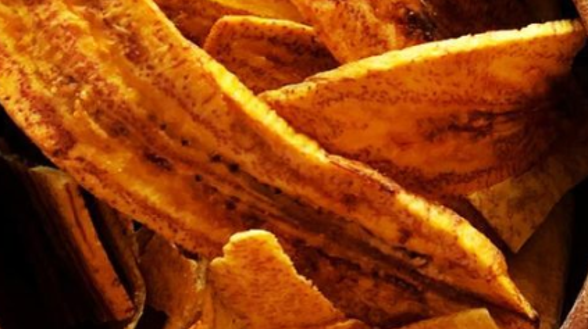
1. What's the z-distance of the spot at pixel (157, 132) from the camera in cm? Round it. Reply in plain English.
Maybe 43 centimetres.
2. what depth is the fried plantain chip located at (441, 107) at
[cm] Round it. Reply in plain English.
Estimated at 44 centimetres.
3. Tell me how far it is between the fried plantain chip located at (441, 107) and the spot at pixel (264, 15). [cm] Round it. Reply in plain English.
4 centimetres or so.
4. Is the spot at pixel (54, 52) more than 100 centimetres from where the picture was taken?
No
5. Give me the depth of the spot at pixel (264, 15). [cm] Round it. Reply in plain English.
Depth: 45 centimetres.
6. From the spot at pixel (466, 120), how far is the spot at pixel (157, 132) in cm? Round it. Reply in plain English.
6 centimetres or so.
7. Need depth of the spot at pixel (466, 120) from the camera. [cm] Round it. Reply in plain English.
Depth: 44 centimetres.
